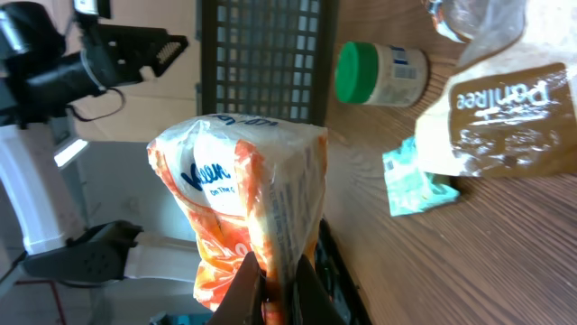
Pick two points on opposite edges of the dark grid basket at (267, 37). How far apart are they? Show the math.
Real size: about 26.5 cm
Edge pixels: (202, 52), (331, 62)
Size in pixels = sqrt((331 - 202)^2 + (62 - 52)^2) = 129 px
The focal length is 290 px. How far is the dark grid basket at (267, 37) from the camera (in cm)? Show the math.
Distance from the camera = focal length * real size / size in pixels = 290 * 26.5 / 129 = 59.6 cm
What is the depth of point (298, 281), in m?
0.074
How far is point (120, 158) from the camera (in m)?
3.064
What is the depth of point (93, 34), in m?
0.336
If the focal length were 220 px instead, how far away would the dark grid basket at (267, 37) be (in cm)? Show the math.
Distance from the camera = focal length * real size / size in pixels = 220 * 26.5 / 129 = 45.2 cm
